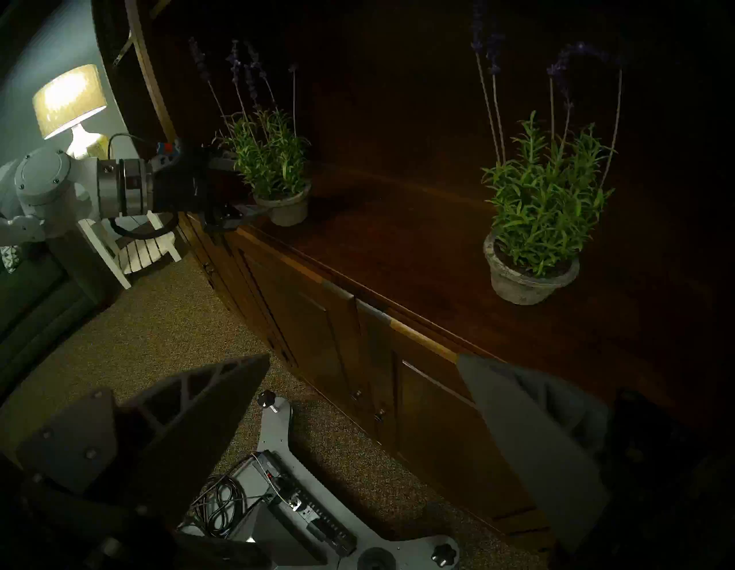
**Is the point at column 339, row 336 at less than 100 cm from the camera? (yes/no)**
Yes

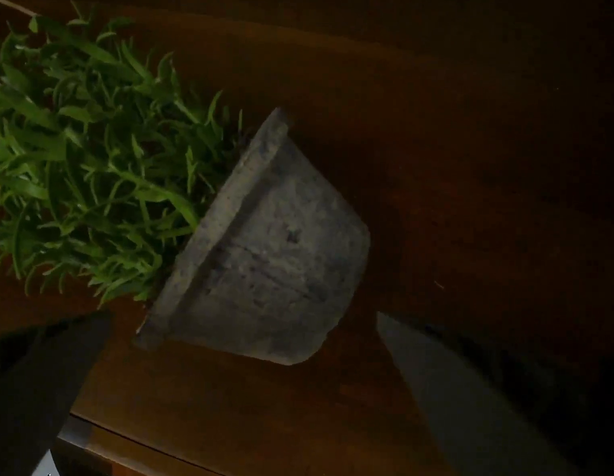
**Is the point at column 385, row 118 at less than 60 cm from the camera? (yes/no)**
Yes

